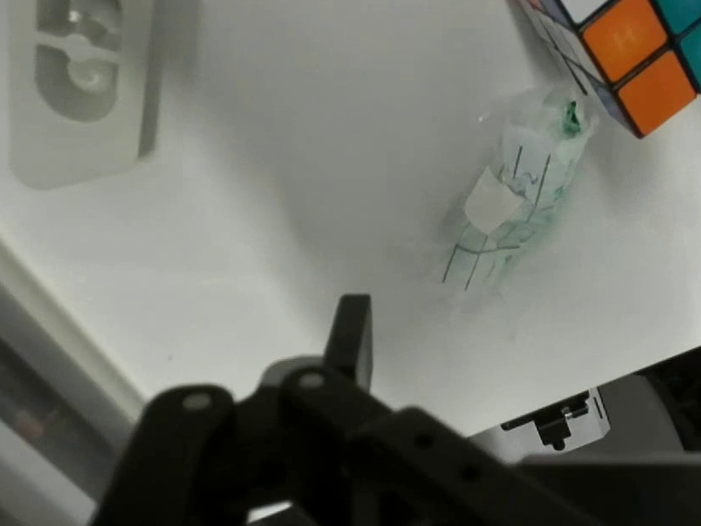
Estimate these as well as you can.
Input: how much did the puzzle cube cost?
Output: can't tell from the photo, there's no price showing.
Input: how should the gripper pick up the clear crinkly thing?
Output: close on it gently around the middle, since it looks soft and could squash or slip.
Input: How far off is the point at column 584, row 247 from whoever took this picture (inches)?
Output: 10.0 inches.
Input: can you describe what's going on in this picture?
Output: it's a close view of a white surface with a few things on it, seen past dark gripper parts at the bottom. there's a colourful puzzle cube in the top right corner, a clear crinkly bundle with green bits and dark lines near it, and a pale plastic piece with hollows at the top left.
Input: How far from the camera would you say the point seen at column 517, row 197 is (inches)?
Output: 9.4 inches.
